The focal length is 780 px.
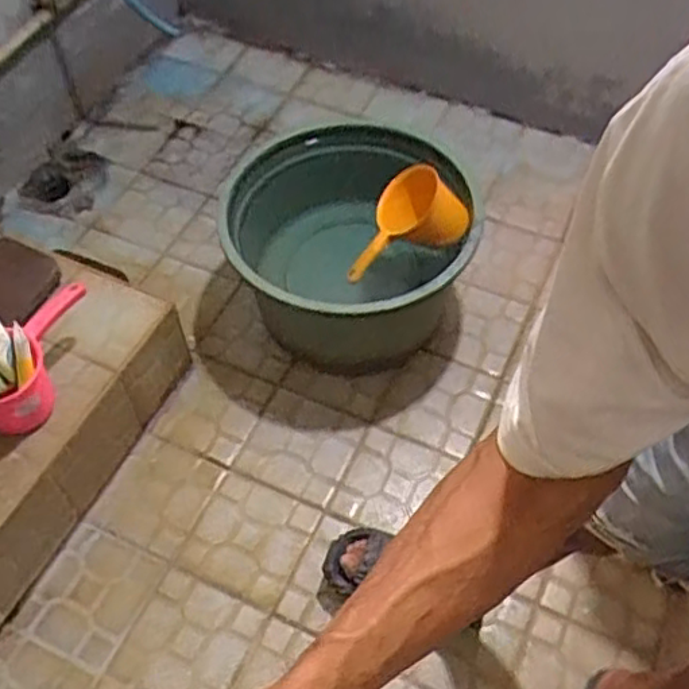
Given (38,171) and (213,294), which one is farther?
(38,171)

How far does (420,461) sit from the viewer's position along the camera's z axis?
141.9 centimetres

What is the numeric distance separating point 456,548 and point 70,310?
102.9 cm

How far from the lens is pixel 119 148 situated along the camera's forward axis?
195.5 cm

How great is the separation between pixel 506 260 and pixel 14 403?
39.69 inches

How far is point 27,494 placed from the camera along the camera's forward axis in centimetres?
121.4

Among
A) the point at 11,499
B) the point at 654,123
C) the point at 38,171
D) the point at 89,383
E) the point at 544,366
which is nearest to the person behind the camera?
the point at 654,123

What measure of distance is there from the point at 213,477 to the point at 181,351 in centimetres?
25.8

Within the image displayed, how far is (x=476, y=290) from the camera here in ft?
5.266

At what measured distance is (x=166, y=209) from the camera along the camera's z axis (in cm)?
178.6

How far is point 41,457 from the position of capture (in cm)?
125.0

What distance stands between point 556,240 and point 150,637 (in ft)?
3.752

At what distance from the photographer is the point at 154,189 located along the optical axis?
185.3 cm

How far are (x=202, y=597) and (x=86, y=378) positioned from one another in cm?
42.5

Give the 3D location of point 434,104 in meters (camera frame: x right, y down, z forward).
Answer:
(0.233, -0.618, 2.006)

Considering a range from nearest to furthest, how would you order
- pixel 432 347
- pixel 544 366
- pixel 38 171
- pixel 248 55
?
1. pixel 544 366
2. pixel 432 347
3. pixel 38 171
4. pixel 248 55

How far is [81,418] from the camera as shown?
4.269 ft

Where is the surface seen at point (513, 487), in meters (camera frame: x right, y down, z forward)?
(0.095, 0.081, 0.435)

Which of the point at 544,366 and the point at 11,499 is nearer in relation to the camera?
the point at 544,366

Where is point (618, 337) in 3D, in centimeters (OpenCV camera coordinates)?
(12.1, -0.3, 34.2)

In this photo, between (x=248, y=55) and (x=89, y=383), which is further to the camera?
(x=248, y=55)

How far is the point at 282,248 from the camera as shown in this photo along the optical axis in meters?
1.487

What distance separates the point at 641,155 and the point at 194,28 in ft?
6.280
